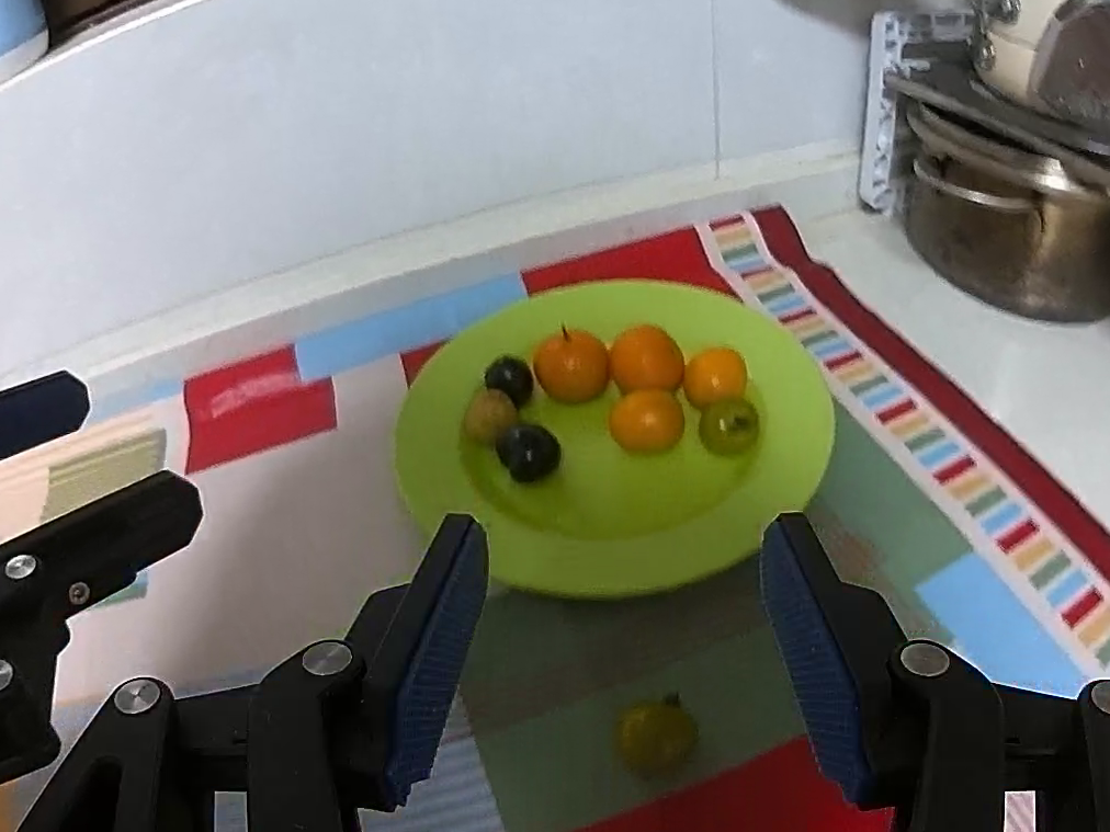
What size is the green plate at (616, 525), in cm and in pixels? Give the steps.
Real size ≈ 21.6 cm
Opposite edges: (395, 439), (833, 439)
Size in the image = 833 - 395 = 438 px
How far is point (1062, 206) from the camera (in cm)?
34.1
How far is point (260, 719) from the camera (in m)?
0.06
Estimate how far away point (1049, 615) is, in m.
0.23
